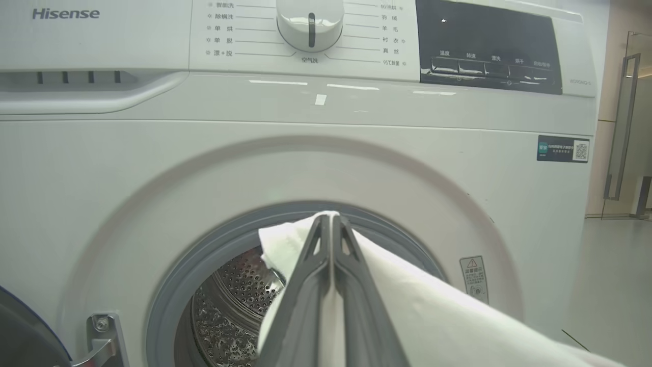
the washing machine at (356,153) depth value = 20.9 cm
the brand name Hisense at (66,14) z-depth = 16.6 cm
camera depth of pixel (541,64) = 21.8 cm
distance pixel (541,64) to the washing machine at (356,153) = 18.9 cm
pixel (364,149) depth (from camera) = 20.8 cm
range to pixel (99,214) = 18.7 cm
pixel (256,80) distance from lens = 18.9 cm
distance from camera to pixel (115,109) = 17.9 cm
